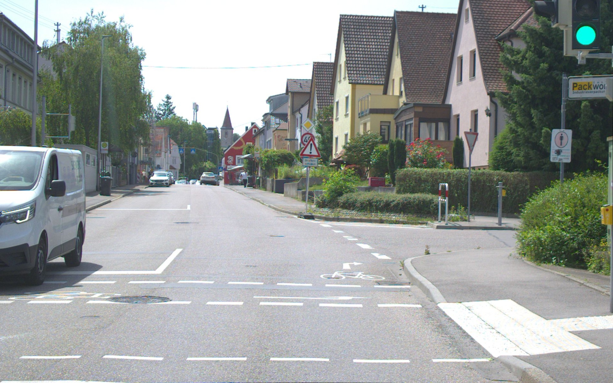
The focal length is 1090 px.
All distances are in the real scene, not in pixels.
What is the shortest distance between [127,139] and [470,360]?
62.6 m

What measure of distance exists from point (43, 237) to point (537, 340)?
740 centimetres

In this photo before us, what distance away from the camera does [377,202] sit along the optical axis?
38.5 meters

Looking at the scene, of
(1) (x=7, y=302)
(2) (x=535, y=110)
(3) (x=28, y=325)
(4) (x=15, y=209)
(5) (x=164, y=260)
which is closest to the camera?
(3) (x=28, y=325)

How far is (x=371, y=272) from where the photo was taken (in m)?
18.7

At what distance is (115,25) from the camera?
238 ft

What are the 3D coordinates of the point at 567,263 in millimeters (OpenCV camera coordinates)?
(4352, 1246, 18095)

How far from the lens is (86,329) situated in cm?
1139

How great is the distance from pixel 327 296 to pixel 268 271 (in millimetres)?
3733

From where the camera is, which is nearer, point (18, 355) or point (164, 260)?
point (18, 355)

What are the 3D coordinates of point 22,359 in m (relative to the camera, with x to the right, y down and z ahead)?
(-2.45, 1.48, 9.51)

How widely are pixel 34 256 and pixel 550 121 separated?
952 inches

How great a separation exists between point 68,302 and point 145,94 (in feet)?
202

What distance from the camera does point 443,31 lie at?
68.1 meters

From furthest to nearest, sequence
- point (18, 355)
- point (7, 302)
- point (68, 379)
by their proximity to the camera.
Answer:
point (7, 302) > point (18, 355) > point (68, 379)

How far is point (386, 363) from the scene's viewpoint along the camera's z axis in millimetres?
9546

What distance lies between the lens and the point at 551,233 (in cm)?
1880

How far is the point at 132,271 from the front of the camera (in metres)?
18.0

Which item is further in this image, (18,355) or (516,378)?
(18,355)

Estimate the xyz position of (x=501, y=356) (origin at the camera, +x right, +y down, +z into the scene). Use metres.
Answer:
(1.75, 1.48, 9.68)

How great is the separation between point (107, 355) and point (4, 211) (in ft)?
18.9

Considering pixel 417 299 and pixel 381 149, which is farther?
pixel 381 149

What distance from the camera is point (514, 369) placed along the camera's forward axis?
29.0 ft
